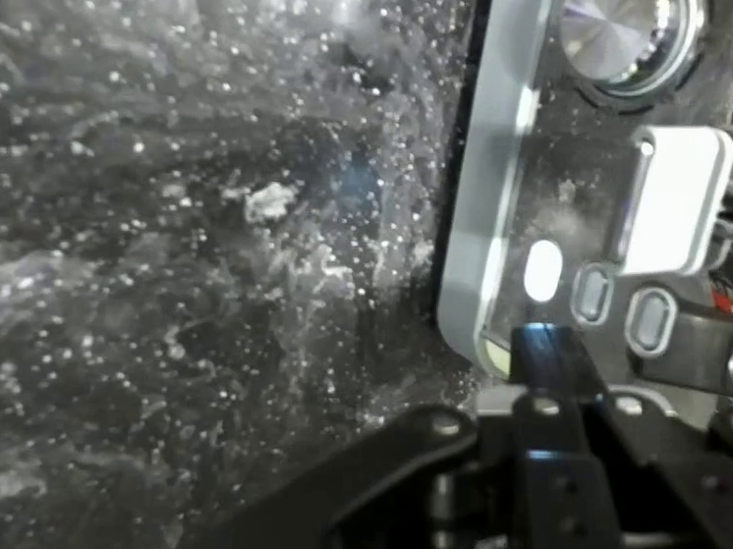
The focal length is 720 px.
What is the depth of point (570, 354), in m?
0.151
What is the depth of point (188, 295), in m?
0.182
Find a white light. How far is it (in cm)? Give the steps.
Location: (543, 267)
Edges: (535, 301), (550, 242)
Size in pixels = √((550 − 535)² + (301 − 242)²) = 61 px
Real size ≈ 1.7 cm
Depth = focal length × real size ÷ size in pixels = 720 × 1.7 ÷ 61 = 20.1 cm
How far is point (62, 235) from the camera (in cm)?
15.8
